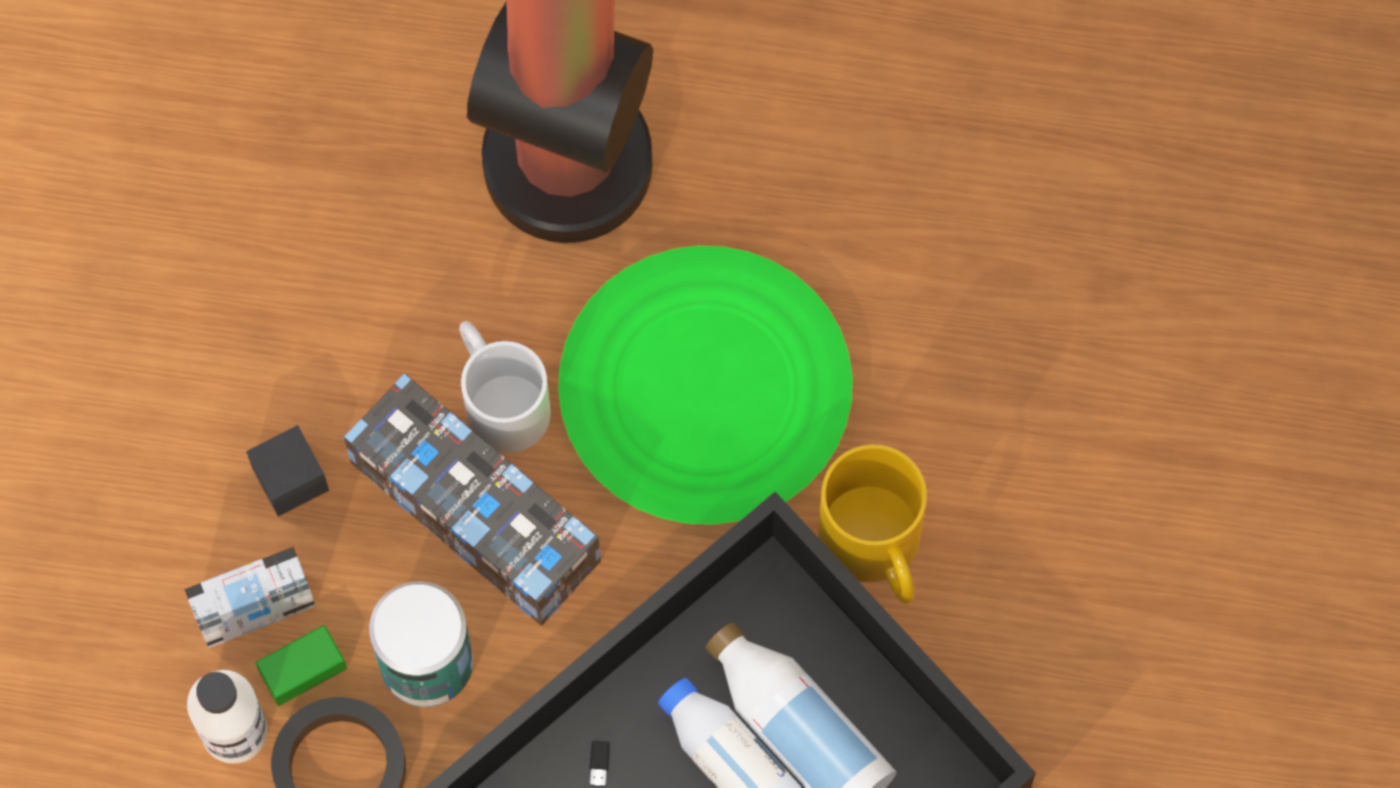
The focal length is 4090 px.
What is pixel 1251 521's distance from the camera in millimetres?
3269

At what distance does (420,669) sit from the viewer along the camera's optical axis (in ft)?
10.24

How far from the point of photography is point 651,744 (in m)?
3.21

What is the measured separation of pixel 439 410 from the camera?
10.589 feet

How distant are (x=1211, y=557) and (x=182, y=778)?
2.729ft

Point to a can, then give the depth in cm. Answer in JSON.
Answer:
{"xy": [422, 643], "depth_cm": 312.6}

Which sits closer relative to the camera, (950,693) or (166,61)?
(950,693)

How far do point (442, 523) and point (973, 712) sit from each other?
440 millimetres

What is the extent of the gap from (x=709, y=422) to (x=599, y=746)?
0.926 ft

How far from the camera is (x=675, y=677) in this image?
127.04 inches

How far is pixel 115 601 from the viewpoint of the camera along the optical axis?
3252 mm

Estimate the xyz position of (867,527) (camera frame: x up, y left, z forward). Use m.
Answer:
(-0.106, -0.134, 3.264)

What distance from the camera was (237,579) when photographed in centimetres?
318.1

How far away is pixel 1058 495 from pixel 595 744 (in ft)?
1.39

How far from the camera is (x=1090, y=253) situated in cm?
334.1

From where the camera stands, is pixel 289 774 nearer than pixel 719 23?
Yes

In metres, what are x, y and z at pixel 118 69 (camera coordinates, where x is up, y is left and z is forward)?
(0.269, 0.482, 3.396)
